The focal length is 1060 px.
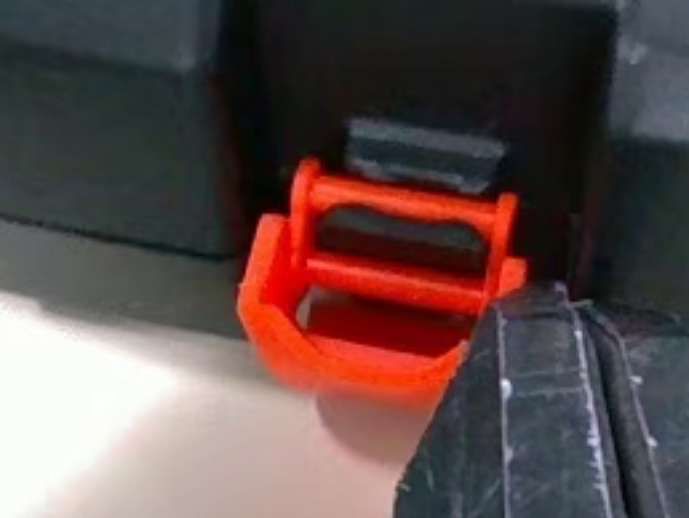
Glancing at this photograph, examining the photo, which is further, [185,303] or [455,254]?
[185,303]

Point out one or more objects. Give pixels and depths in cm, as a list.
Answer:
- small orange latch (375,300): 11.0 cm

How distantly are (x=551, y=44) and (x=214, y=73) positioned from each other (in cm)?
2.9

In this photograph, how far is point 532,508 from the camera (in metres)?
0.062

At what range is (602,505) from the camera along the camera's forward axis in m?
0.062

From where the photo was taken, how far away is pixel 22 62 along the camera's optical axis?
0.316ft

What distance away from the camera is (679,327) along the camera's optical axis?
8.6cm

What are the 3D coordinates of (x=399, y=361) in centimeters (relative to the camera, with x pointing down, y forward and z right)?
(1.1, 11.0, 0.6)

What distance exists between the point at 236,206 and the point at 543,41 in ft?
0.119

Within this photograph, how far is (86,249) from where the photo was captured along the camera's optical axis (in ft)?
0.403

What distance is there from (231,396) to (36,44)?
0.062 metres

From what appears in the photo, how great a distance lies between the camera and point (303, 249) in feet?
0.345

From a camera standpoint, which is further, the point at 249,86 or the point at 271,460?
the point at 271,460

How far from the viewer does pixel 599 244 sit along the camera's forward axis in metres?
0.093

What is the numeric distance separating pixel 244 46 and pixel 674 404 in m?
0.049

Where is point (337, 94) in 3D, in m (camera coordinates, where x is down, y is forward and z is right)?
(-0.015, 0.099, 0.000)

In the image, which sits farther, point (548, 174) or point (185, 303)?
point (185, 303)

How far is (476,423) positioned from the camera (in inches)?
2.80
